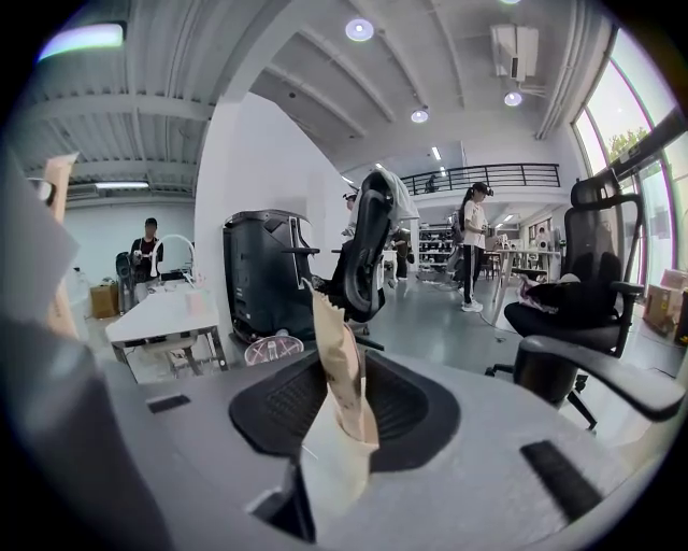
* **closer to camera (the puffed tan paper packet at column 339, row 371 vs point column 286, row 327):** puffed tan paper packet at column 339, row 371
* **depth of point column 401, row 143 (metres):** 5.0
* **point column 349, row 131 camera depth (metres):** 5.0
